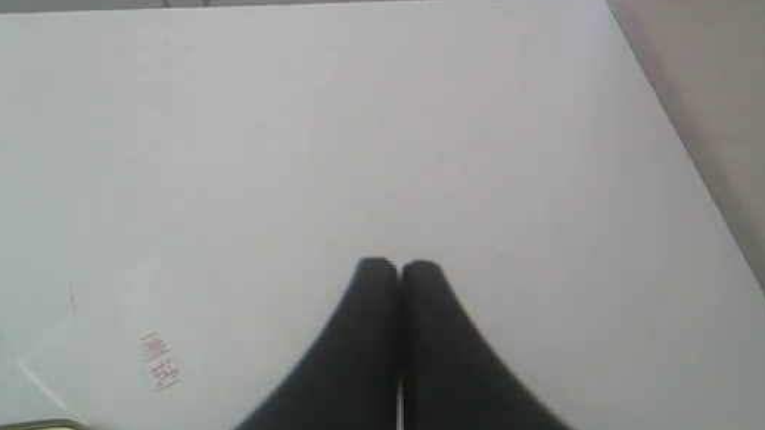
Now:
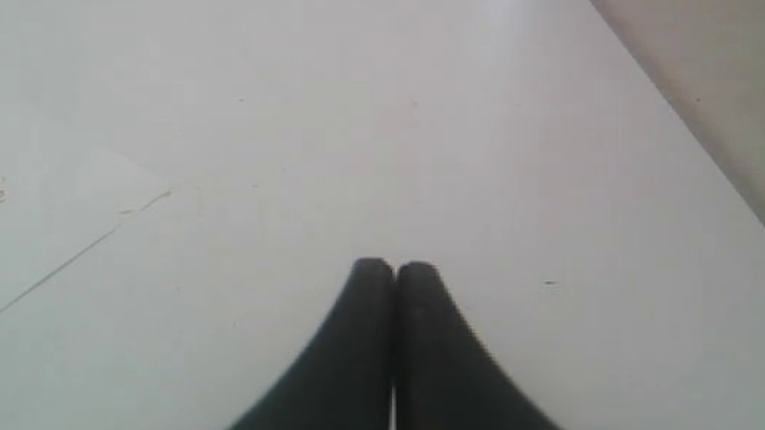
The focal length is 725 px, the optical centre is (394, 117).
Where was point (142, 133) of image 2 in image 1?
[277, 301]
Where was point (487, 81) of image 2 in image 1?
[568, 225]
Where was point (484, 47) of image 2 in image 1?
[564, 183]
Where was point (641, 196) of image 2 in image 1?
[709, 360]
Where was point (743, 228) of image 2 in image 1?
out of view
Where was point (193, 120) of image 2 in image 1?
[317, 284]
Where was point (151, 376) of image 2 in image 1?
out of view
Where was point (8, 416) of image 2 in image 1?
out of view
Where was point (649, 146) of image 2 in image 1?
[718, 299]
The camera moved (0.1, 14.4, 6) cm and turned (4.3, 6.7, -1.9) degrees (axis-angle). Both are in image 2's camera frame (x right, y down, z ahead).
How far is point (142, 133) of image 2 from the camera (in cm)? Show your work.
In image 1: (277, 301)
Lens distortion: small
Corrected for the turn = (277, 301) rotated by (-4.3, -6.7, 1.9) degrees = (177, 360)
Parallax in y = 360 - 133 = 227 px
Pixels from centre = 360 - 117 = 243 px
Depth = (focal length * move down - pixels from centre * move ahead) / parallax = (725 * 14.4 - 243 * 6) / 227 = (10440 - 1458) / 227 = 8982 / 227 = 39.6 cm
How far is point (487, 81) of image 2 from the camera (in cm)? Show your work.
In image 1: (568, 225)
Lens distortion: small
Corrected for the turn = (568, 225) rotated by (-4.3, -6.7, 1.9) degrees = (478, 283)
Parallax in y = 283 - 81 = 202 px
Pixels from centre = 283 - 117 = 166 px
Depth = (focal length * move down - pixels from centre * move ahead) / parallax = (725 * 14.4 - 166 * 6) / 202 = (10440 - 996) / 202 = 9444 / 202 = 46.8 cm
